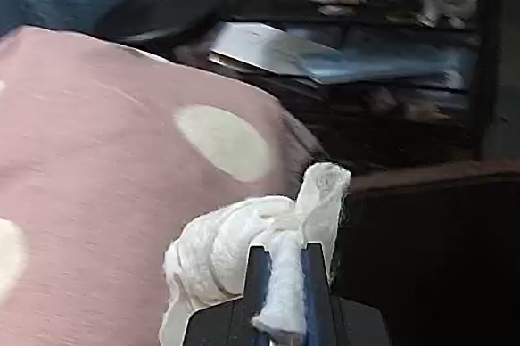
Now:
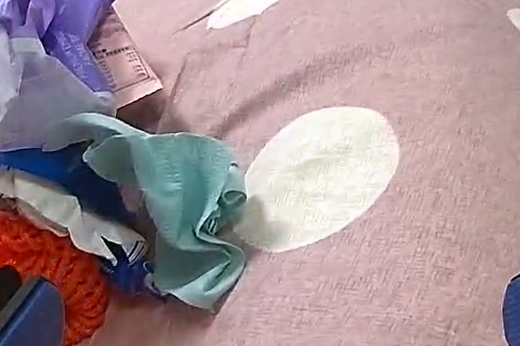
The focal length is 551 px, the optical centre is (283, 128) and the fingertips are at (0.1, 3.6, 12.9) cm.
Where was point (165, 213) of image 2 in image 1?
out of view
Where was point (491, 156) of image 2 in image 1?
[97, 264]
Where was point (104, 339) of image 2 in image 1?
out of view
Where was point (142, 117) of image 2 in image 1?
out of view
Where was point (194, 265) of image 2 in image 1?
out of view
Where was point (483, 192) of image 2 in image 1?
[81, 297]
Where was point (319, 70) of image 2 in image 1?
out of view
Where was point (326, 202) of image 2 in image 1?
out of view
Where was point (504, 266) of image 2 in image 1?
out of view
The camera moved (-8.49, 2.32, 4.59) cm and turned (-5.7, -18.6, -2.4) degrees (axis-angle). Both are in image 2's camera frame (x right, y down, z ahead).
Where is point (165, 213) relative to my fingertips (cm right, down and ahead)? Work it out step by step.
Same point in image 1: out of view, so can't triangulate
Depth ≈ 19.5 cm
Right of the camera ≈ -4.3 cm
Down from the camera ≈ 3.1 cm
From the fingertips = (right, down, depth) - fingertips = (-4.3, 3.1, 19.5) - (0.1, 3.6, 12.9) = (-4.4, -0.5, 6.6) cm
If I closed now, would that point be between the fingertips? no
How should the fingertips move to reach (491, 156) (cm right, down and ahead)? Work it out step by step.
Same point in image 1: (97, 264)
Lens distortion: too large to triangulate
Depth ≈ 19.9 cm
Right of the camera ≈ 7.9 cm
Down from the camera ≈ 1.1 cm
From the fingertips = (right, down, depth) - fingertips = (7.9, 1.1, 19.9) - (0.1, 3.6, 12.9) = (7.8, -2.5, 7.0) cm
If I closed now, would that point be between the fingertips? no
